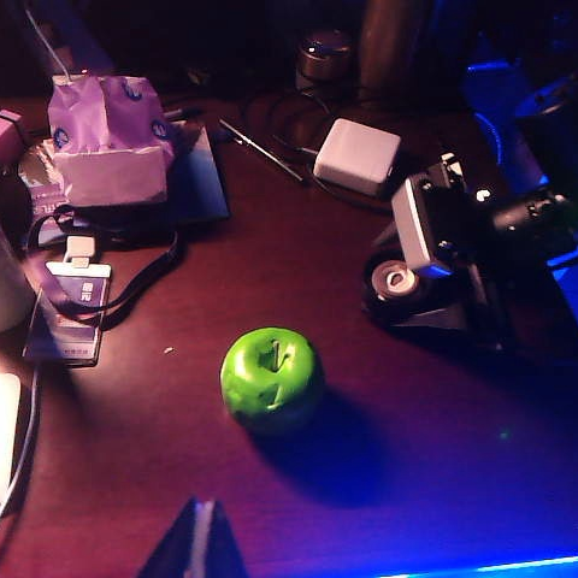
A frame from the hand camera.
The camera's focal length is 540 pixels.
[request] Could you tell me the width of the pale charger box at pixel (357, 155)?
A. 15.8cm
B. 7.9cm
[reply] B
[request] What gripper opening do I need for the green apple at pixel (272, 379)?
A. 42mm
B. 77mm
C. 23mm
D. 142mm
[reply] B
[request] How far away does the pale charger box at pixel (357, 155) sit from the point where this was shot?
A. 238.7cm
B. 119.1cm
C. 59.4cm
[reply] C
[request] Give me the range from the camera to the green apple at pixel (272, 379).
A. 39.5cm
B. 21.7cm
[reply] A
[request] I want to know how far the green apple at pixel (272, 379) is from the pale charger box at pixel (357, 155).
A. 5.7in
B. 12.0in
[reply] B
